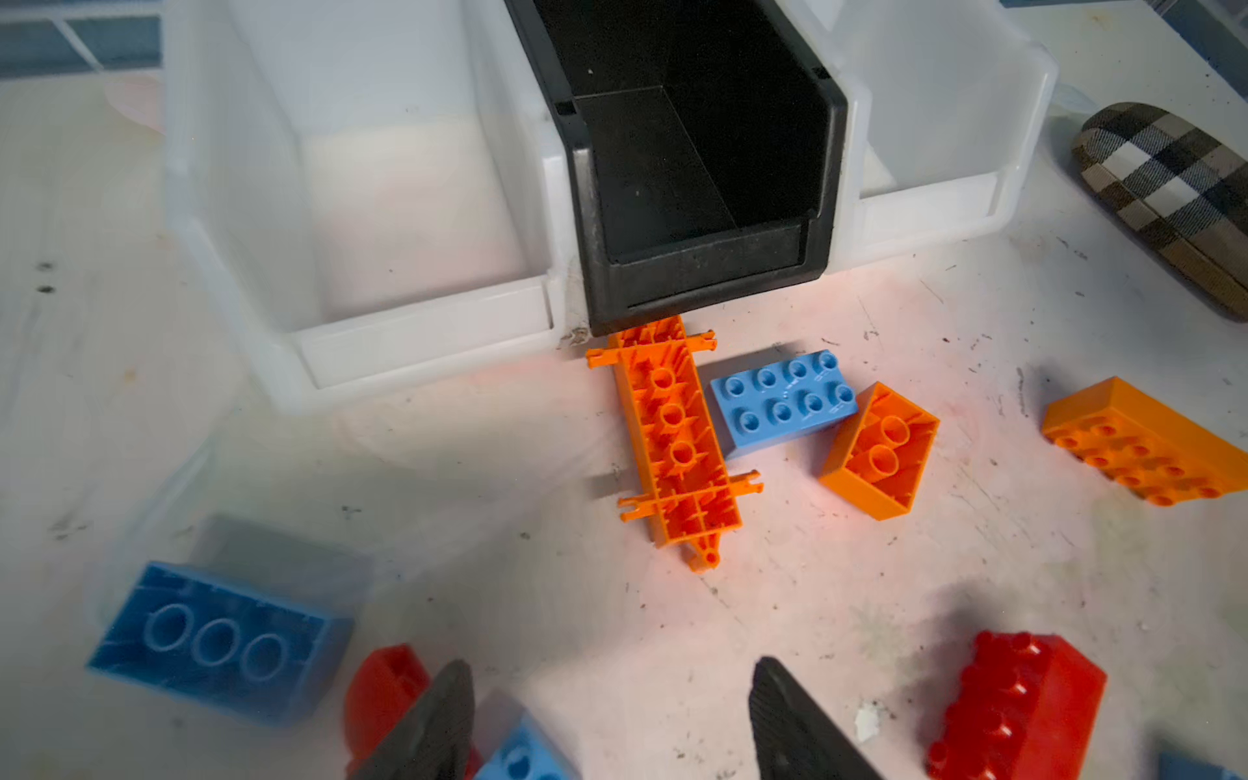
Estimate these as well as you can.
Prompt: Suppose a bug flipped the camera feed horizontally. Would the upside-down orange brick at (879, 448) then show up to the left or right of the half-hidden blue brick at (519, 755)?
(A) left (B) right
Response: A

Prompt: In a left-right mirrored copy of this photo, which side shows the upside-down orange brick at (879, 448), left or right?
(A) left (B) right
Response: A

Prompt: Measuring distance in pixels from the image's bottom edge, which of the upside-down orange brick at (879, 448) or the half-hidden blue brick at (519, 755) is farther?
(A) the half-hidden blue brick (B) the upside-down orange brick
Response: B

